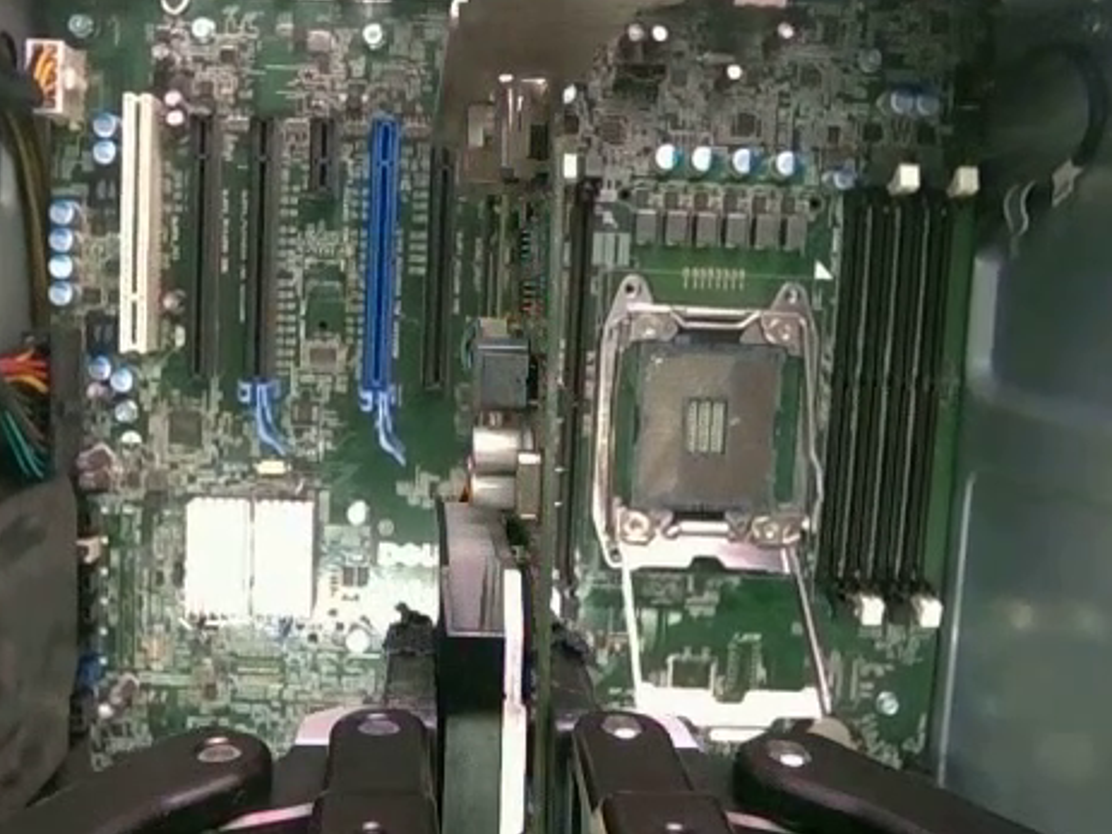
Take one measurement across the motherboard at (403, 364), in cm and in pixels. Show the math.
Actual span ≈ 30.6 cm
Endpoints: (85, 364), (959, 364)
Span in the image = 959 - 85 = 874 px
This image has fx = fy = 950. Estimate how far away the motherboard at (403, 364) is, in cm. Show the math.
Distance = focal length × actual span / span in the image = 950 × 30.6 / 874 = 33.3 cm
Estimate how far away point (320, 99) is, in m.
0.324
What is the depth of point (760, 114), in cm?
32.5
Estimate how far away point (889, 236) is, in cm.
32.5
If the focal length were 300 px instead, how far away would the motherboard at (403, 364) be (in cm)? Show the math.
Distance = focal length × actual span / span in the image = 300 × 30.6 / 874 = 10.5 cm
